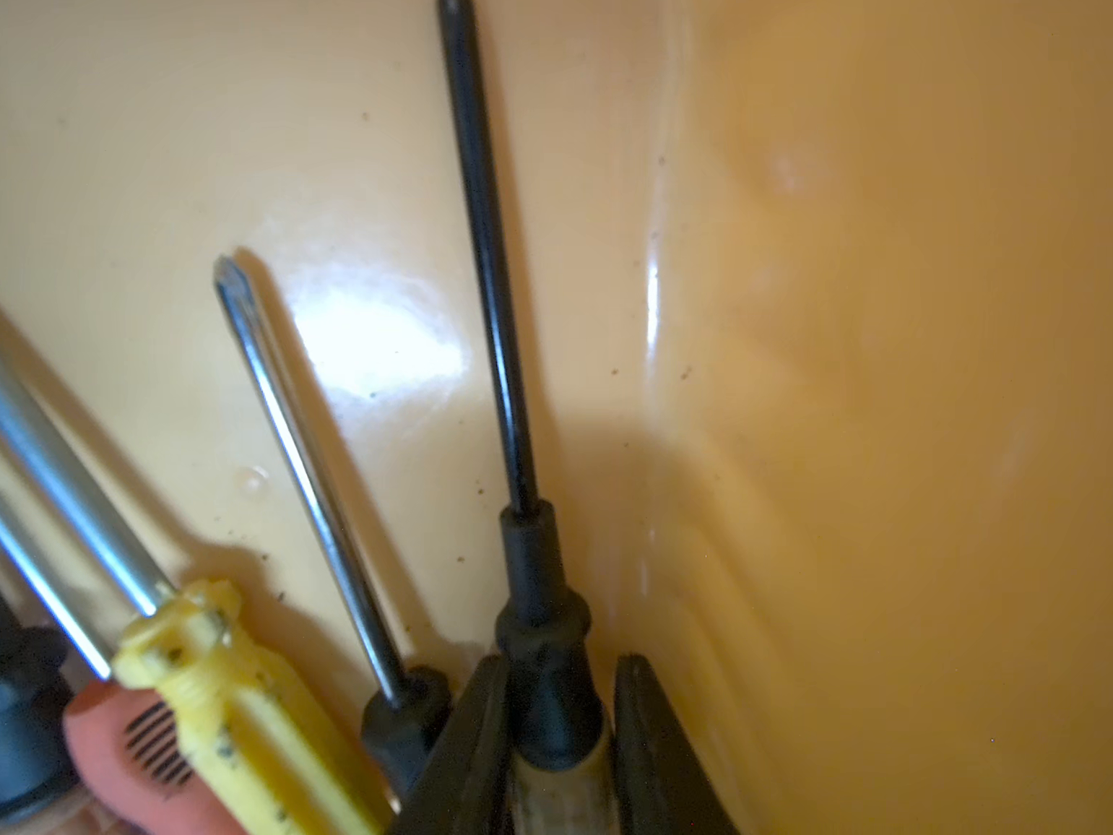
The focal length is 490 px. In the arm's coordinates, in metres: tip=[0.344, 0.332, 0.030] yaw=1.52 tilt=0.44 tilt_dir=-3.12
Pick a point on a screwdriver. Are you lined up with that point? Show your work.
Screwdriver: pixel (561, 767)
Where the gripper would land: (550, 681)
Gap right in the image ≈ 0.002 m
Gap up in the image ≈ -0.003 m
Image right, in the arm's axes = (cos(yaw), sin(yaw)) = (cos(1.52), sin(1.52)) = (0.051, 0.999)
Image up, in the arm's axes = (-sin(yaw), cos(yaw)) = (-0.999, 0.051)
Move = gap right · image right + gap up · image up = 0.002 · (0.051, 0.999) + (-0.003) · (-0.999, 0.051) = (0.003, 0.002) m
Goal = tip + move = (0.344, 0.332) + (0.003, 0.002) = (0.347, 0.334) m
Length of the move = √(0.003² + 0.002²) = 0.004 m
Lined up (within 0.02 m)? 0.004 < 0.02, so yes
